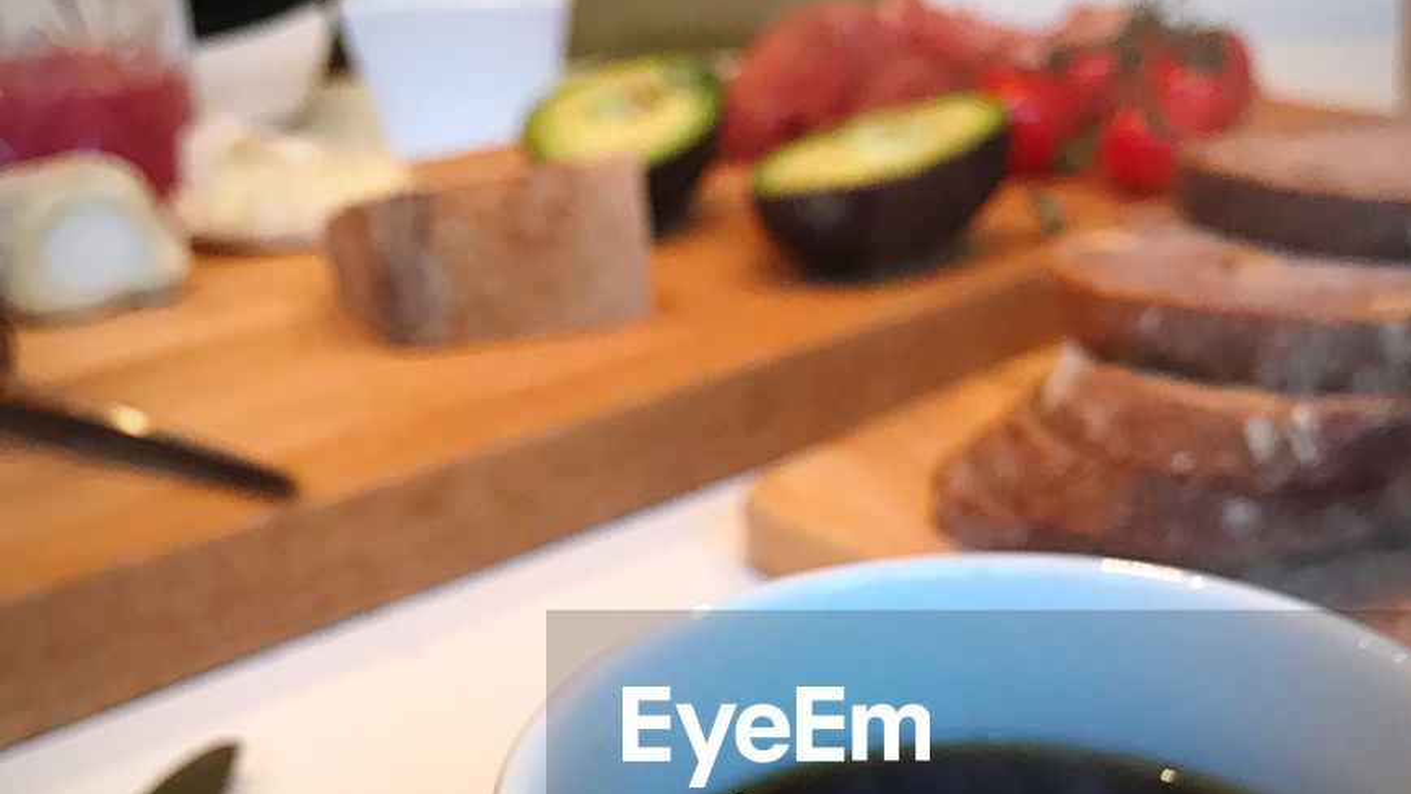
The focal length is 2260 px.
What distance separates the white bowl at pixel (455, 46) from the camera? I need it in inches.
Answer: Approximately 39.6 inches.
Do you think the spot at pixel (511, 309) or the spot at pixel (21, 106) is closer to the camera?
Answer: The spot at pixel (511, 309) is closer to the camera.
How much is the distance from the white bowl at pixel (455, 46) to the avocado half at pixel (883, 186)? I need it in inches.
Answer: 12.3 inches or so.
